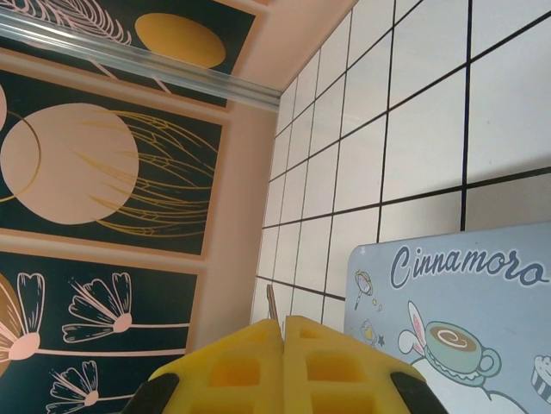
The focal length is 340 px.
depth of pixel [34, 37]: 26.7 inches.
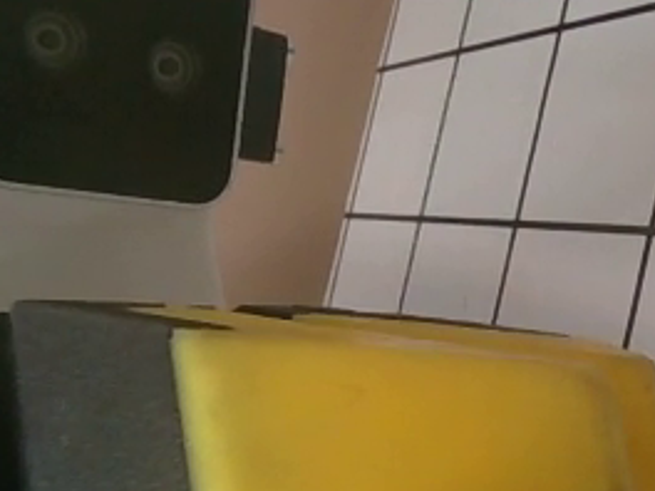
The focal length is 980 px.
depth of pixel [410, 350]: 3.4 inches.
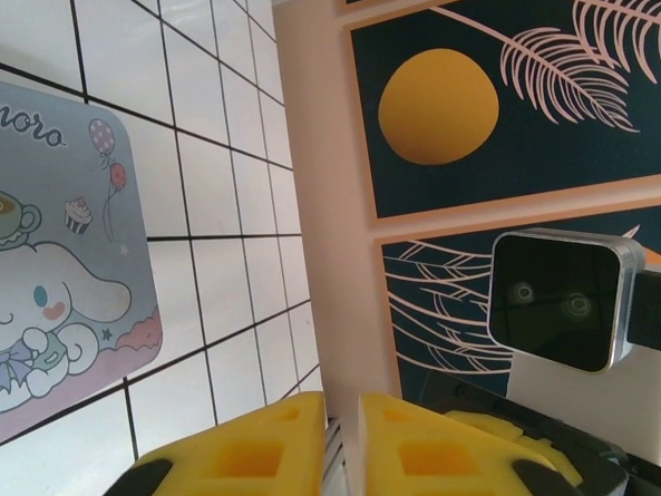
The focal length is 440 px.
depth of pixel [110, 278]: 8.1 inches.
